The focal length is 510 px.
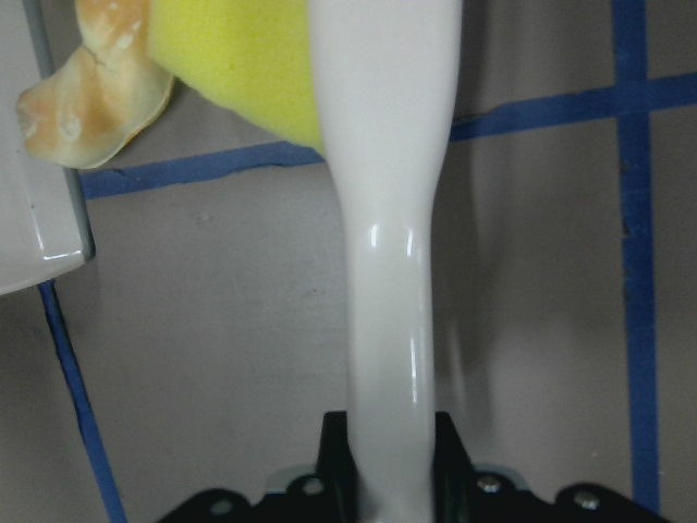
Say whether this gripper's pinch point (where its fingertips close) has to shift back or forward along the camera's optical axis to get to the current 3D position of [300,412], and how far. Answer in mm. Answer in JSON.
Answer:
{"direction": "forward", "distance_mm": 57}

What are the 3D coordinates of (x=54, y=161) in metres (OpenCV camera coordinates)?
(-0.116, -0.040, 0.198)

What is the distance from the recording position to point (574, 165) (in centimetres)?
17.3

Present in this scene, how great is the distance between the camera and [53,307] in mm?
226

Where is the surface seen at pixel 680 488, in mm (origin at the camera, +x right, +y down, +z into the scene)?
(129, 88, 197)

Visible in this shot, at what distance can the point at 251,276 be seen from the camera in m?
0.205

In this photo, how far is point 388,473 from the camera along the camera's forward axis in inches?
5.05

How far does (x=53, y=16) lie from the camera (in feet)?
0.631

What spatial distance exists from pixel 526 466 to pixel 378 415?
0.362 ft

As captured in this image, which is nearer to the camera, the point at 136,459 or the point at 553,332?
the point at 553,332

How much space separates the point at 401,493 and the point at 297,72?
0.394 ft

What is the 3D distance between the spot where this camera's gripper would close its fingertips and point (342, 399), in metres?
0.055

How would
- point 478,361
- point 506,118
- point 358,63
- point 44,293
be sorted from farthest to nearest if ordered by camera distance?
point 44,293 → point 478,361 → point 506,118 → point 358,63

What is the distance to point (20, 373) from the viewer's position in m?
0.240

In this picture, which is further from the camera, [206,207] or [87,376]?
[87,376]

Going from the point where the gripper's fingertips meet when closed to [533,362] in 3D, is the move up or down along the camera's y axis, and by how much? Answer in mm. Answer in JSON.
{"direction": "up", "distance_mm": 20}

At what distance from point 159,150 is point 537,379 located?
0.172 metres

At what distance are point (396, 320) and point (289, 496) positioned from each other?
0.048 m

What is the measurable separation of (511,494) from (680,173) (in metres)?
0.125

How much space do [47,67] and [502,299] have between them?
0.652ft

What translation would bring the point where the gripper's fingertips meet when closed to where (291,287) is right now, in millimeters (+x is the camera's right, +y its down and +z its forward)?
(-36, -48, 43)

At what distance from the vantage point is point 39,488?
25.7 cm

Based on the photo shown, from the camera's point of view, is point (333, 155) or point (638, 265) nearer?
point (333, 155)

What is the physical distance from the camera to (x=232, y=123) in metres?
0.191

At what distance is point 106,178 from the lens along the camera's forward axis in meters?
0.206

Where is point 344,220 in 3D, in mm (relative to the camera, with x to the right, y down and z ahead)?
(-1, -11, 134)

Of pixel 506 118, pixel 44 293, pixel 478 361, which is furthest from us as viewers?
pixel 44 293
